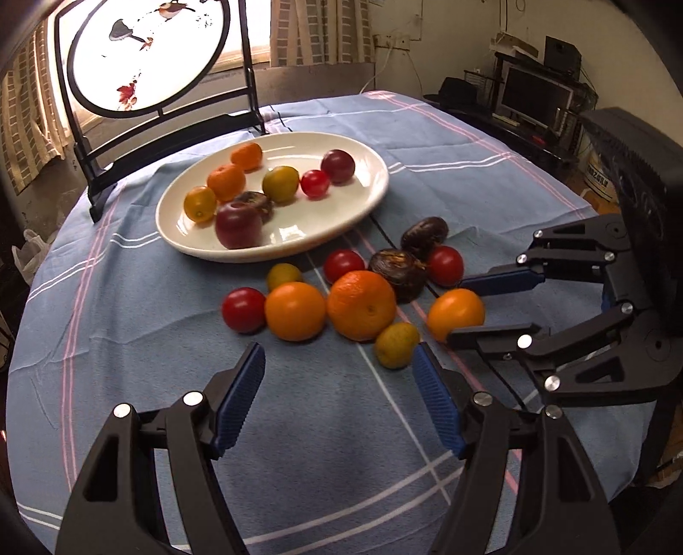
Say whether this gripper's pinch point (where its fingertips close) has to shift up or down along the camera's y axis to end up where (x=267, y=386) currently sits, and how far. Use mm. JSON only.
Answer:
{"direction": "down", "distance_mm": 30}

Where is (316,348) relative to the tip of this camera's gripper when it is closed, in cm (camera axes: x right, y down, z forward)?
(-1.3, 0.8, 3.3)

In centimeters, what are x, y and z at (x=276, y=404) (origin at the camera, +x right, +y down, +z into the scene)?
(-3.6, 7.3, 13.9)

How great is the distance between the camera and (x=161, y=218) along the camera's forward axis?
0.713 ft

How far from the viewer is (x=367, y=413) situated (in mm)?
135

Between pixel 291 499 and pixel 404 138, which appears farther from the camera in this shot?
pixel 404 138

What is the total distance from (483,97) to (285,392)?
1.623 m

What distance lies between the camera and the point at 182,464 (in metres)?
0.045

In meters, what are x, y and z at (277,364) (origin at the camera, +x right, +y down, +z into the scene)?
(-0.038, 0.053, 0.156)

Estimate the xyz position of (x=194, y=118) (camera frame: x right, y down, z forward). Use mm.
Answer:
(-603, -685, 829)

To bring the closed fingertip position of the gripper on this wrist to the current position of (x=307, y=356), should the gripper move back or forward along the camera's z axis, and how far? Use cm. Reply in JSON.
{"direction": "forward", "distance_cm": 2.9}

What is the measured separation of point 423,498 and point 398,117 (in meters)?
0.621

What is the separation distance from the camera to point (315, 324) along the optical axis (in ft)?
0.512

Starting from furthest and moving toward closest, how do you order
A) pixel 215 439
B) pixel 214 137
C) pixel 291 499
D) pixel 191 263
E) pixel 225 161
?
pixel 214 137, pixel 225 161, pixel 191 263, pixel 291 499, pixel 215 439

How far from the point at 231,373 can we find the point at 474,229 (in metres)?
0.230

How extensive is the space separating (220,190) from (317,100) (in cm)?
52.7

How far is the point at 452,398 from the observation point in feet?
0.248

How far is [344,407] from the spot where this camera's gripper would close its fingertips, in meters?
0.039

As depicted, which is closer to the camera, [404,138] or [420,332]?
[420,332]

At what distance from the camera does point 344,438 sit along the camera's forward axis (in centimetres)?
12.6

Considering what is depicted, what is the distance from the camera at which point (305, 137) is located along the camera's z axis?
1.087 ft

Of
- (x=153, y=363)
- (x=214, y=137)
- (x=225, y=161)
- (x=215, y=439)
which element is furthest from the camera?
(x=214, y=137)

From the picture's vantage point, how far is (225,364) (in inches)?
6.08

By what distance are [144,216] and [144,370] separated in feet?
0.772

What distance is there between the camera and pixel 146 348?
0.520 ft

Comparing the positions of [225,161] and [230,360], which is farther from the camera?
[225,161]

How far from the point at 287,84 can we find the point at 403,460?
1.251 meters
